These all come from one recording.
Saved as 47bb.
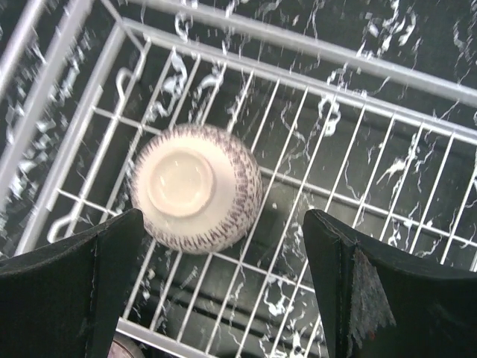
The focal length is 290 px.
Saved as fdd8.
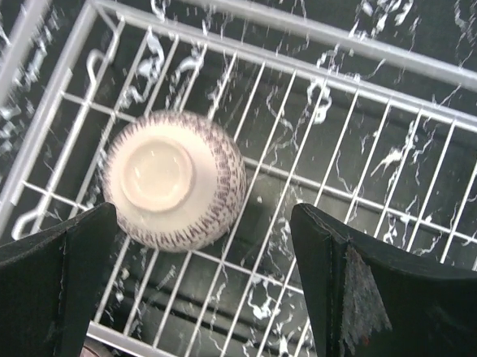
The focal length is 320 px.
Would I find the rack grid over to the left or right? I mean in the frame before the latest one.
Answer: Left
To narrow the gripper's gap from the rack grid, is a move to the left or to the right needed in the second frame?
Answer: Left
